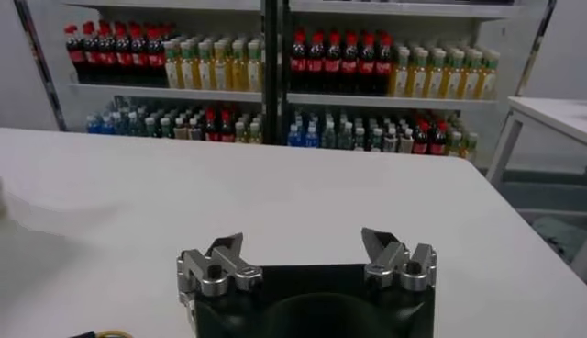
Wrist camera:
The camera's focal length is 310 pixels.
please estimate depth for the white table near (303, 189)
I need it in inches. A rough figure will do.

Roughly 20 in from the viewpoint.

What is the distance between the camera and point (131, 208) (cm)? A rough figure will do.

That's 45 cm.

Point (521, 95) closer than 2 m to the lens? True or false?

true

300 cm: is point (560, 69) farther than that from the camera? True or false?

false

